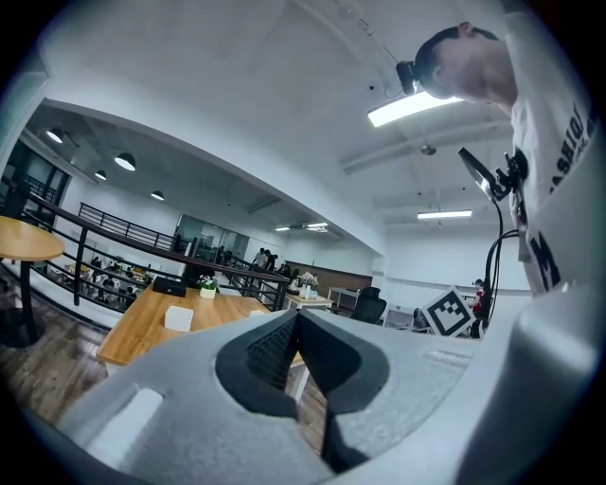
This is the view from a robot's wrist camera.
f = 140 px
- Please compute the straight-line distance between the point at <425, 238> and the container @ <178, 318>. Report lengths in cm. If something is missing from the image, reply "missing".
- roughly 552 cm
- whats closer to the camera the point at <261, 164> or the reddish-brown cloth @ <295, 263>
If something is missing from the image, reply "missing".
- missing
